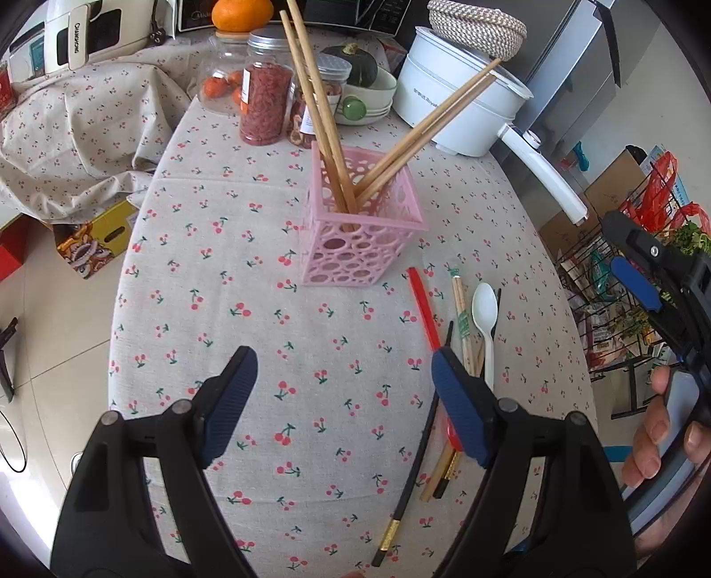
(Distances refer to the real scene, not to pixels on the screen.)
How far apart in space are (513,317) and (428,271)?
0.433 ft

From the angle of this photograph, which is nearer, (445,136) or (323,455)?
(323,455)

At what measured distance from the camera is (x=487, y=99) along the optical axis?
301 mm

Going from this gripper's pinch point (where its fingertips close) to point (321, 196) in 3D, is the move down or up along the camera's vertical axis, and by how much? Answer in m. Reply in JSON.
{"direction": "up", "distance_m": 0.084}

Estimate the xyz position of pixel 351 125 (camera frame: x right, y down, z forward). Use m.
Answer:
(0.012, -0.232, 0.365)

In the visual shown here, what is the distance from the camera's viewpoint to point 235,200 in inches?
10.20

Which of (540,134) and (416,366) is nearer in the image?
(416,366)

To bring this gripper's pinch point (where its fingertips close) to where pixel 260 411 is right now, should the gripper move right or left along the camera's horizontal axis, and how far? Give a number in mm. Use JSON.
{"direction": "left", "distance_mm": 62}

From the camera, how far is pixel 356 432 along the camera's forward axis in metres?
0.191

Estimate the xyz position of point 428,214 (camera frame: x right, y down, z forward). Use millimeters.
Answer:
(107, -81, 328)

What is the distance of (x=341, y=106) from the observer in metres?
0.294

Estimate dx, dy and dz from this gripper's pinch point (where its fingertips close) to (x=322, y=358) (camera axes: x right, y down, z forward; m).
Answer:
(-0.016, 0.029, 0.084)

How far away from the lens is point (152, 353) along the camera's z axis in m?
0.174

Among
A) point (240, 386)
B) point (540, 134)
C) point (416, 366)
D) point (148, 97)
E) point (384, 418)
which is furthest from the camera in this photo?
point (540, 134)

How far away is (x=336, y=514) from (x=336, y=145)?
0.896 ft

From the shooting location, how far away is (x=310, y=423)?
187 mm

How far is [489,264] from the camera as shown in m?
0.321

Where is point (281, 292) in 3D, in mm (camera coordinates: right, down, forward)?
(-54, 11, 231)

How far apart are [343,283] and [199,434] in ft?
0.631

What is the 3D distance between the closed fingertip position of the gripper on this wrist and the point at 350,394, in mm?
94

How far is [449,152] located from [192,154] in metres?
0.404

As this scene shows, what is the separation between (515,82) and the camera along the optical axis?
12.08 inches

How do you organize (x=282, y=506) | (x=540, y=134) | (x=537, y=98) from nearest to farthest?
(x=282, y=506) < (x=537, y=98) < (x=540, y=134)

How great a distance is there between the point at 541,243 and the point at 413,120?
0.308 meters

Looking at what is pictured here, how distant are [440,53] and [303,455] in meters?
0.504

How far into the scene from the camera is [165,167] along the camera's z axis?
0.824ft

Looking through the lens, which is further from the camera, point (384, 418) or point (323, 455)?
point (384, 418)
